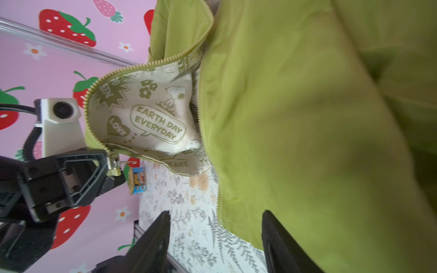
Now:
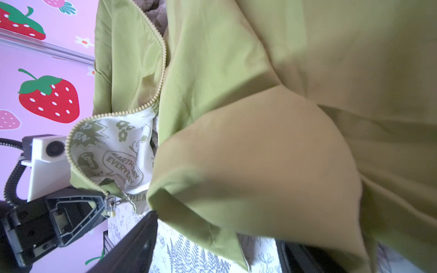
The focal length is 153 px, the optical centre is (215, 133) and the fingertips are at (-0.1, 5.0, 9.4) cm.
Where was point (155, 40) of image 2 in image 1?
[206, 19]
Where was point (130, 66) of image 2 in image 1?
[180, 44]
